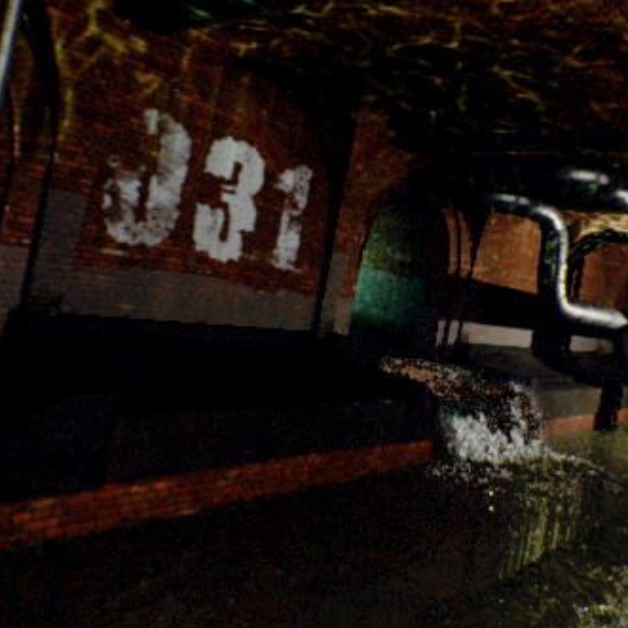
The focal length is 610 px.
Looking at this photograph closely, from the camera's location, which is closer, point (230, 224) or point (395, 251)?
point (230, 224)

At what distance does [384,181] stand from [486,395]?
199 inches

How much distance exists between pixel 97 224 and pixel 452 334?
9.09m

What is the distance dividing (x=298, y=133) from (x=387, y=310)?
7219mm

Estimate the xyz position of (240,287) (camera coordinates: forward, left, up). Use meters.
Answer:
(10.29, 1.16, 0.49)

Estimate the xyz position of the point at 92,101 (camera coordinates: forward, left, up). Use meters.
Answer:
(7.71, 2.69, 2.67)

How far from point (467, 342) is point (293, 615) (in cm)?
815

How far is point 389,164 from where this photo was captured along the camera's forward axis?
11059mm

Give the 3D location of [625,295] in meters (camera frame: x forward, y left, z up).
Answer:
(23.57, -12.86, 0.82)

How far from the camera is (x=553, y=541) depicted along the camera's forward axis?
15.9 m

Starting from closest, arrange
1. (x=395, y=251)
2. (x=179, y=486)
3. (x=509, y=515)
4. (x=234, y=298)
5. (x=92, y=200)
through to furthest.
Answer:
1. (x=179, y=486)
2. (x=92, y=200)
3. (x=234, y=298)
4. (x=509, y=515)
5. (x=395, y=251)

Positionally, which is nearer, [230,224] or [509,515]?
[230,224]

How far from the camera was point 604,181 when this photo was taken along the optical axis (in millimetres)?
9878

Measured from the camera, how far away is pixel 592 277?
68.5 feet

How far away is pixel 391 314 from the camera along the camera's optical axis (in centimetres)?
1653

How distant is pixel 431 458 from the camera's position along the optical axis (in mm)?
11079

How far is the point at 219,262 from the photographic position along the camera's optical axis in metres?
9.92

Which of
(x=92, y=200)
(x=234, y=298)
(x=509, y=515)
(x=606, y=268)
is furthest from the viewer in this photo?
(x=606, y=268)

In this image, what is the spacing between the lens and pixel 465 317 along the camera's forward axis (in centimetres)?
1495

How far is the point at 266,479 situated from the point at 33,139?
5.12 m

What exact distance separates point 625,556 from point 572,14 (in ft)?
55.7

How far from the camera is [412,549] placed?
11130 mm

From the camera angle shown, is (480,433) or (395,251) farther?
(395,251)
